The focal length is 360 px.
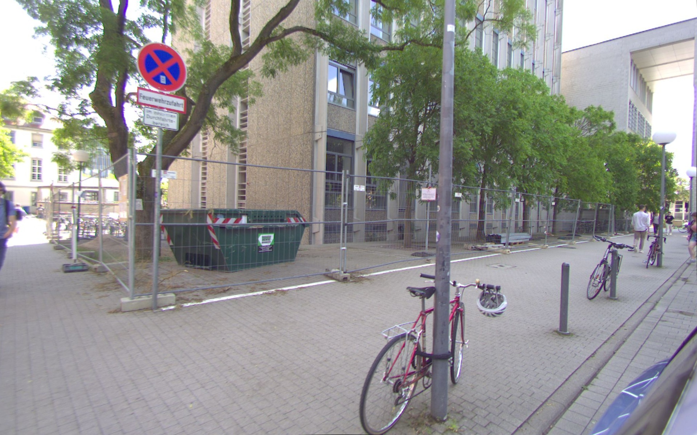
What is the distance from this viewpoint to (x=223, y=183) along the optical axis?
23.4 metres

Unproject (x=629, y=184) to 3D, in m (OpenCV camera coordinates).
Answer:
(19.70, -1.93, 24.84)

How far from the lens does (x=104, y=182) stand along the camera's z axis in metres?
65.6

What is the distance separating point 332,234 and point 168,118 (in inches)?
525

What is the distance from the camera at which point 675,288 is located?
7441 mm

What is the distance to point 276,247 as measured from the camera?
815 cm

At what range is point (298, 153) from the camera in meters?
17.3

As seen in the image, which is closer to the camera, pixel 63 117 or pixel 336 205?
pixel 63 117

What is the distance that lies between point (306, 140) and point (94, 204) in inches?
1376

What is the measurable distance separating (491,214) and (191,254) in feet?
86.9

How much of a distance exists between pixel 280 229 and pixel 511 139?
26.2 feet

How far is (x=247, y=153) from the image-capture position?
21219 mm

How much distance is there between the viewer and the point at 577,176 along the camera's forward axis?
17.9 m

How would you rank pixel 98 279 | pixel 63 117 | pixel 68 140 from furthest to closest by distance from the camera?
pixel 68 140 → pixel 63 117 → pixel 98 279

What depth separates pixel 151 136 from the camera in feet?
51.5

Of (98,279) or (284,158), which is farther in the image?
(284,158)

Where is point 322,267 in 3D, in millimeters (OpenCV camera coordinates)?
(-471, 1133, 7814)

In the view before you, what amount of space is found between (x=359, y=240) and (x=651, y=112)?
157 feet

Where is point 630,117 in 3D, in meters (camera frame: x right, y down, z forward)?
(28.53, -9.17, 35.94)

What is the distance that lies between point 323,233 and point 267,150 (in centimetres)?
609

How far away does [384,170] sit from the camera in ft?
38.9

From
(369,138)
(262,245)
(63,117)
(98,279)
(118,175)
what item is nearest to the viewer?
(98,279)

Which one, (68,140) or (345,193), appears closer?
(345,193)
